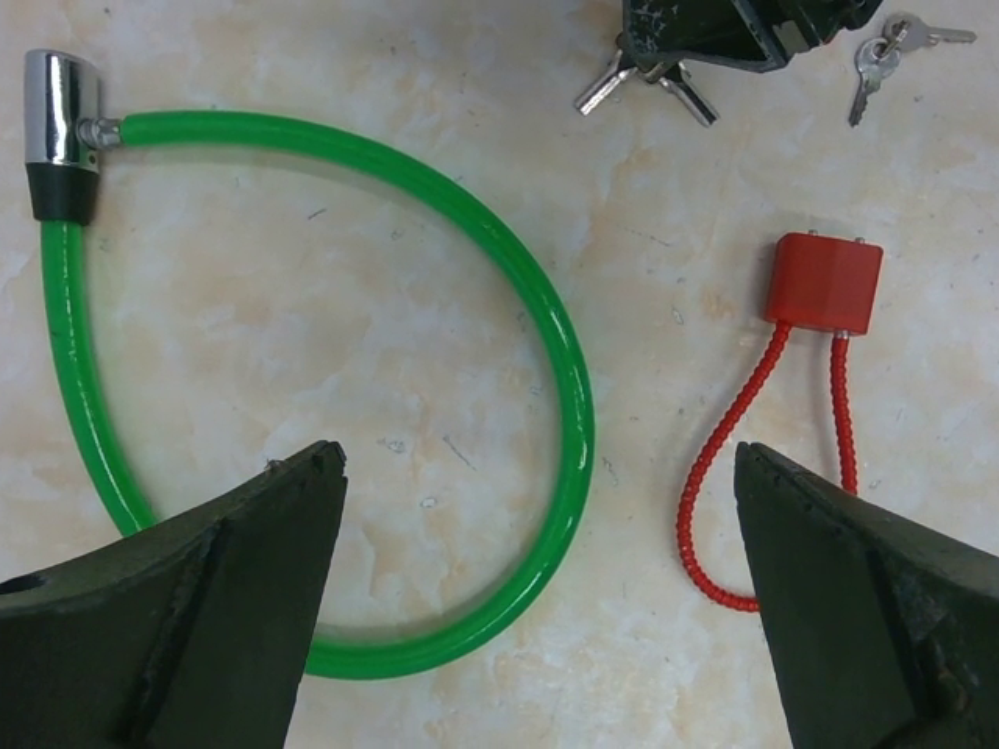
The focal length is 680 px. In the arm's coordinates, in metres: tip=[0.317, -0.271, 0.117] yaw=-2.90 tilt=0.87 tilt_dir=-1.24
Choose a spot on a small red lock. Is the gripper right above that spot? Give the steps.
Small red lock: at (826, 269)
Spot straight below the gripper: (563, 428)
Error right in the image ≈ 0.090 m
Error up in the image ≈ 0.056 m
Image right, in the arm's axes = (cos(yaw), sin(yaw)) = (cos(-2.90), sin(-2.90)) = (-0.971, -0.239)
Image up, in the arm's axes = (-sin(yaw), cos(yaw)) = (0.239, -0.971)
Move = error right × image right + error up × image up = 0.090 × (-0.971, -0.239) + 0.056 × (0.239, -0.971) = (-0.074, -0.076) m
Goal = tip + move = (0.317, -0.271) + (-0.074, -0.076) = (0.243, -0.347) m
Length of the move = √((-0.074)² + (-0.076)²) = 0.106 m
Lined up (within 0.02 m)? 0.106 ≥ 0.02, so no
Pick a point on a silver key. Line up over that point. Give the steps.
Silver key: at (878, 55)
Spot straight below the gripper: (563, 428)
Error right in the image ≈ 0.114 m
Error up in the image ≈ 0.136 m
Image right, in the arm's axes = (cos(yaw), sin(yaw)) = (cos(-2.90), sin(-2.90)) = (-0.971, -0.239)
Image up, in the arm's axes = (-sin(yaw), cos(yaw)) = (0.239, -0.971)
Move = error right × image right + error up × image up = 0.114 × (-0.971, -0.239) + 0.136 × (0.239, -0.971) = (-0.078, -0.159) m
Goal = tip + move = (0.317, -0.271) + (-0.078, -0.159) = (0.239, -0.430) m
Length of the move = √((-0.078)² + (-0.159)²) = 0.177 m
Lined up before moving (within 0.02 m)? 0.177 ≥ 0.02, so no
